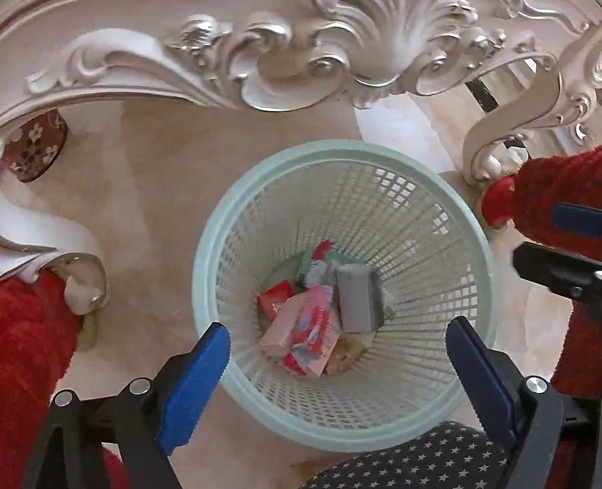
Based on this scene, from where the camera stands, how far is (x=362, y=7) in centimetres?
12.1

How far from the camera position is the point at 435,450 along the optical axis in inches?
8.81

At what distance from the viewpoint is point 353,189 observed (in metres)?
0.288

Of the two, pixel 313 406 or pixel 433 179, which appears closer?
pixel 313 406

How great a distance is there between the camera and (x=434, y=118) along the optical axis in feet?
1.942

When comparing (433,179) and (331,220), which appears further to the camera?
(331,220)

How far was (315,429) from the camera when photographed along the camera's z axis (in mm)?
177

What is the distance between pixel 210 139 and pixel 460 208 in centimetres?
42.1

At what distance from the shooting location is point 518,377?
0.062 meters

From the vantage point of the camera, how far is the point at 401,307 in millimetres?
357

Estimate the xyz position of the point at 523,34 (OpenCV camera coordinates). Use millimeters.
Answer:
(198, -199, 169)

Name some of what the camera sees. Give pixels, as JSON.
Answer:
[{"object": "pale green mesh basket", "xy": [337, 148]}, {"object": "dark red floral pot", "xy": [36, 150]}, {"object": "pink wrapper", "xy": [311, 331]}, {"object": "grey box", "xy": [357, 297]}, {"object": "red packet", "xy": [276, 302]}]

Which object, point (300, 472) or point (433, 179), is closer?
point (433, 179)

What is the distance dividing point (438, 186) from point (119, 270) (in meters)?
0.446

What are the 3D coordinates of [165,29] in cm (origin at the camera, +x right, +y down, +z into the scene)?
(-7.1, -10.6, 11.0)

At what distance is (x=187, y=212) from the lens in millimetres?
448

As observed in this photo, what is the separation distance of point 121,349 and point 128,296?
0.082 meters

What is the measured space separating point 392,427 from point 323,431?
52 millimetres
